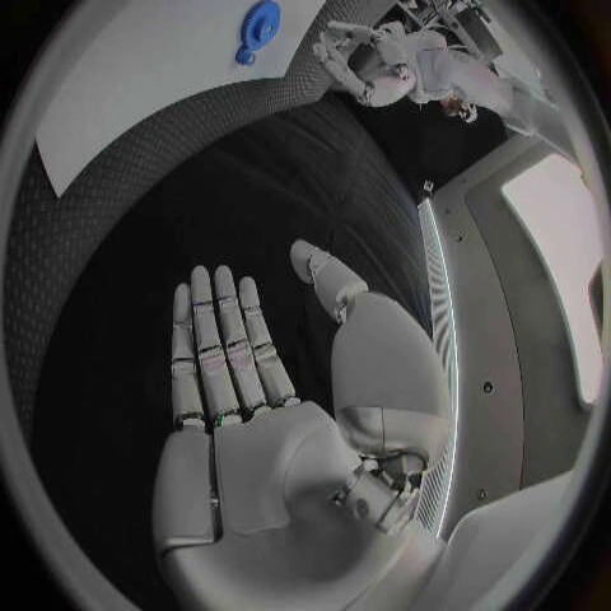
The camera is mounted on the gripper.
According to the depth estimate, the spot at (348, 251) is 97.7 cm from the camera.
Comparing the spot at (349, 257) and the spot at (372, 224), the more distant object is the spot at (372, 224).
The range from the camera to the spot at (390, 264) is 125.2 cm.
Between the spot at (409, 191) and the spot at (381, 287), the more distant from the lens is the spot at (409, 191).
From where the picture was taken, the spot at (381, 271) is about 113.7 cm away.
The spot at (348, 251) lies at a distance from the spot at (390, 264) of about 51.6 cm.
